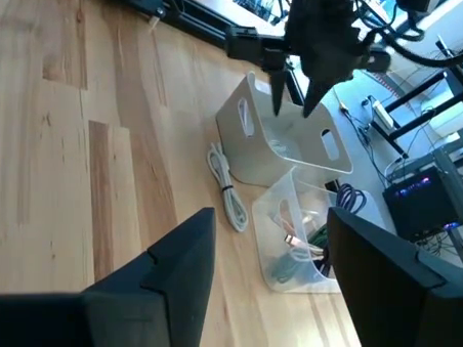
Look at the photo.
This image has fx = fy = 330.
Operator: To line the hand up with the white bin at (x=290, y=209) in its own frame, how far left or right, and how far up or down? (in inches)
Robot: To center the white bin at (x=290, y=209) on the tool axis, the gripper moves 1.6 inches to the right and 5.0 inches down.
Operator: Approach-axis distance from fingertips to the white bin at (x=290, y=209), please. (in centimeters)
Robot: Counting only the direction the gripper points, the white bin at (x=290, y=209) is ahead of the jaw tips by 24.2 centimeters.
